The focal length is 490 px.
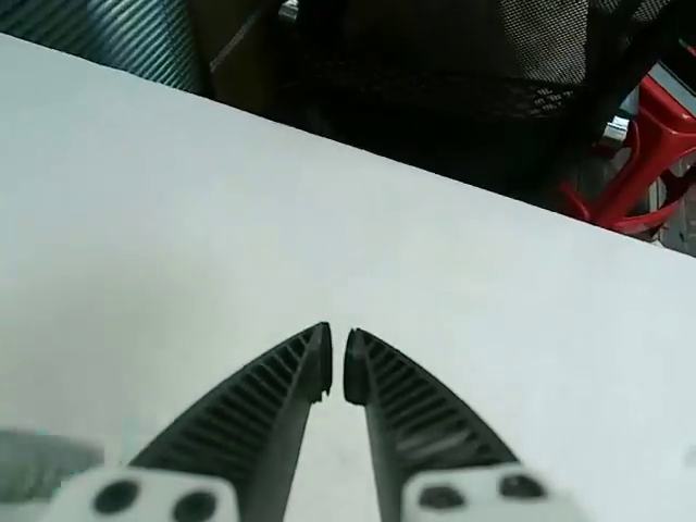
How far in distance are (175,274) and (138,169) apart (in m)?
0.106

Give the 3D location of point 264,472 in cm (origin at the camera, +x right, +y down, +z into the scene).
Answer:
(-1.7, 3.8, 8.9)

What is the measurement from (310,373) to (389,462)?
0.043 meters

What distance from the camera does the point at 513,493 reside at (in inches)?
3.01

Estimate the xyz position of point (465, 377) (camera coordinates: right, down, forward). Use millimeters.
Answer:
(76, 82, 347)

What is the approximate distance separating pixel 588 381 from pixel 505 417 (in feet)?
0.241

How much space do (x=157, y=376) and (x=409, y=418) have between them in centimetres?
26.5

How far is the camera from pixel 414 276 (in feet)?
1.250

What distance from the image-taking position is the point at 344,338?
34.7 centimetres

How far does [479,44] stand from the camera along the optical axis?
2.071ft

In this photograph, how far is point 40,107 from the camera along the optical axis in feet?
1.386

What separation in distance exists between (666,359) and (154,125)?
17.99 inches

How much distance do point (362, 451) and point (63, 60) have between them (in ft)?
1.435

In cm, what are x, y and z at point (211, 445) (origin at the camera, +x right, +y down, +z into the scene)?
(-2.6, 3.3, 8.8)

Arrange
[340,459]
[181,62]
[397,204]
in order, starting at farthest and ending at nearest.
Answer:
1. [181,62]
2. [397,204]
3. [340,459]

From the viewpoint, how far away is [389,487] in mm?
84

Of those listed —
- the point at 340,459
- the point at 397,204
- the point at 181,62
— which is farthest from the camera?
the point at 181,62

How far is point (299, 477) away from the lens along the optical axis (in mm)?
300

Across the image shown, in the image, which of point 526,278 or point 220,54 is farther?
point 220,54

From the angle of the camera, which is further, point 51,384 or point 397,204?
point 397,204

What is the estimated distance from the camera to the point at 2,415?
0.296 m

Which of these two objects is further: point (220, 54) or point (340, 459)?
point (220, 54)

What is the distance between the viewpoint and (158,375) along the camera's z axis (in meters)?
0.320
